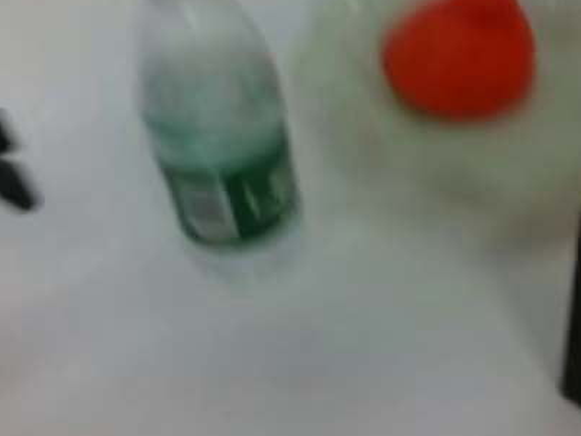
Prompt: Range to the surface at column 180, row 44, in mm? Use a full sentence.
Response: Looking through the camera, the surface at column 180, row 44 is about 337 millimeters away.

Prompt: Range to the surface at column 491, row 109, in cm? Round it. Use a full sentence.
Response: The depth of the surface at column 491, row 109 is 45 centimeters.

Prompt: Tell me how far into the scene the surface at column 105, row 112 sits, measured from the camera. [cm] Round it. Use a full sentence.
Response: The estimated depth of the surface at column 105, row 112 from the camera is 54 centimeters.

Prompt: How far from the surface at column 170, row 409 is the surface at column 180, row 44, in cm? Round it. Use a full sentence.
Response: In the real scene, the surface at column 180, row 44 and the surface at column 170, row 409 are separated by 15 centimeters, point to point.

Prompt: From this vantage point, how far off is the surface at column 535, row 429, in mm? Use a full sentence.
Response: The surface at column 535, row 429 has a depth from the camera of 350 millimeters.

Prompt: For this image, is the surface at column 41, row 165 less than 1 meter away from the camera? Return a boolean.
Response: True

